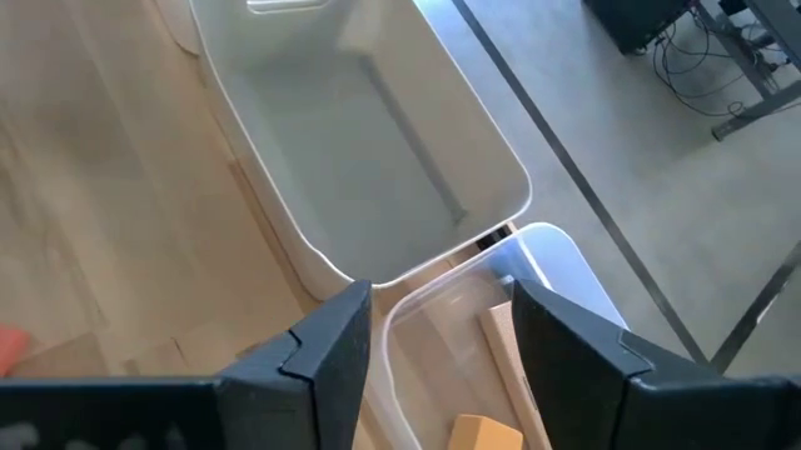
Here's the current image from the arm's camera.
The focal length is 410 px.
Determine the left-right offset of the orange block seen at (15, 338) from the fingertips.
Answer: Left 7.4 in
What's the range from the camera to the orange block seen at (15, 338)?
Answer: Approximately 7.1 in
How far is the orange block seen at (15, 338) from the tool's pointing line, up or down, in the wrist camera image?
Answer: Down 2.2 in
